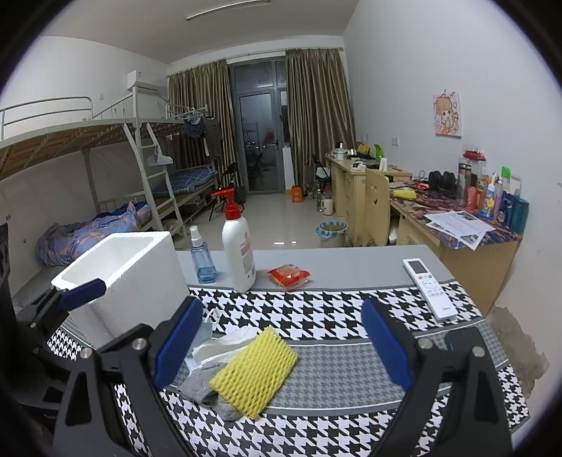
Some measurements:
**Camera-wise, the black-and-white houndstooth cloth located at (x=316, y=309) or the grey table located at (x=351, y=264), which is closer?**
the black-and-white houndstooth cloth

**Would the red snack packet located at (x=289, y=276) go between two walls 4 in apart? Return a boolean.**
true

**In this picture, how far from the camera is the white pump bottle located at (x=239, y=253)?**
~38.0 cm

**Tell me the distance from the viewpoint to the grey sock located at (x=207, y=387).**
~20.1 cm

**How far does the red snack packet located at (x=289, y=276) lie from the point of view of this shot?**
~41.2 cm

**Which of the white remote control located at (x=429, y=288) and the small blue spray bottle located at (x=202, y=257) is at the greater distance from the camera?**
the small blue spray bottle

